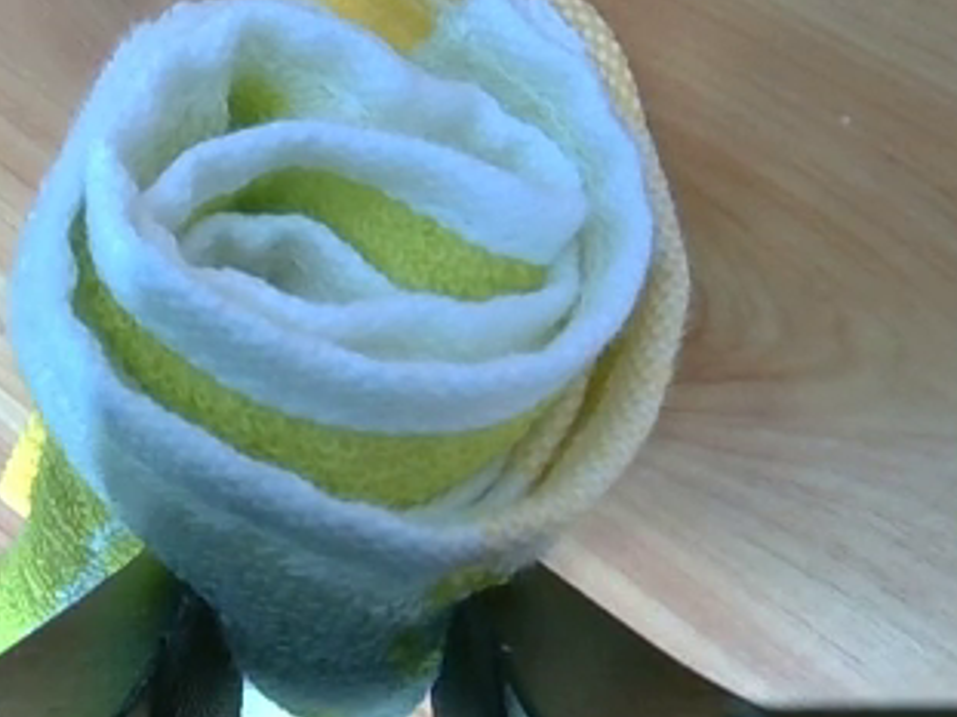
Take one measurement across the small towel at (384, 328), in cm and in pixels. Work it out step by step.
True size ≈ 5.5 cm
Edges: (20, 252), (661, 387)
Size in pixels = sqrt((661 - 20)^2 + (387 - 252)^2) = 655 px
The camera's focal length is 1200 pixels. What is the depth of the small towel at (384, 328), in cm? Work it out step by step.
Depth = focal length * true size / size in pixels = 1200 * 5.5 / 655 = 10.1 cm
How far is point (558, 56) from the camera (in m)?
0.110
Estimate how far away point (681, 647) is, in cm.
15.4
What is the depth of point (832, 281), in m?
0.118
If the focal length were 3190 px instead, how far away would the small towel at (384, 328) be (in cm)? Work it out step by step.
Depth = focal length * true size / size in pixels = 3190 * 5.5 / 655 = 26.8 cm
